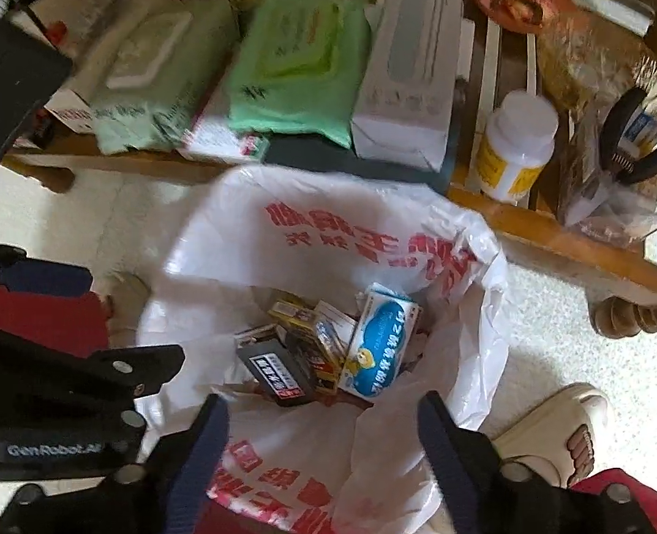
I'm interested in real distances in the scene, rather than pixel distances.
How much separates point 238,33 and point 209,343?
12.56 inches

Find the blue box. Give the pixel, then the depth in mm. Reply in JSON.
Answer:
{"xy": [379, 350], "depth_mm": 376}

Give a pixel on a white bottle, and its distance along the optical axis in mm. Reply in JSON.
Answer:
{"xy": [514, 146], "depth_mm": 211}

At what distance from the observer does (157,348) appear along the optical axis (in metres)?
0.141

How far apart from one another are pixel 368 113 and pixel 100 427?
230 millimetres

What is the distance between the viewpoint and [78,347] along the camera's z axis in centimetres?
27.6

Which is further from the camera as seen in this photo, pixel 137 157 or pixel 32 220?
pixel 32 220

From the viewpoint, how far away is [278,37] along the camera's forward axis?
0.273m

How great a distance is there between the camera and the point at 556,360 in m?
0.395

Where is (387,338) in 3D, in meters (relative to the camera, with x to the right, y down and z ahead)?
(0.060, 0.071, 0.374)

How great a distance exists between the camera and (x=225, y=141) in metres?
0.307

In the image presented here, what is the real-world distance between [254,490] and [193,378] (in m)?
0.111

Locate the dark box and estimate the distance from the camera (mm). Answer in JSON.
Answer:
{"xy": [275, 373], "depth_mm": 371}

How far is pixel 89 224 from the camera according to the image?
1.829 feet

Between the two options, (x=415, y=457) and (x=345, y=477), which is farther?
(x=345, y=477)

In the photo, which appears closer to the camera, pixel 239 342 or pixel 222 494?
pixel 222 494

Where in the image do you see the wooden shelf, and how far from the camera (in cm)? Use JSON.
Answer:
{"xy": [559, 232], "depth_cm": 26.4}

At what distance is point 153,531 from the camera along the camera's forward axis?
0.058 metres

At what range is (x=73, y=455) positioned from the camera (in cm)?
7.6

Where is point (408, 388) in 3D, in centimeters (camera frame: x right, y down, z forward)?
(7.4, 10.9, 32.6)

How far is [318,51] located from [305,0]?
0.083m
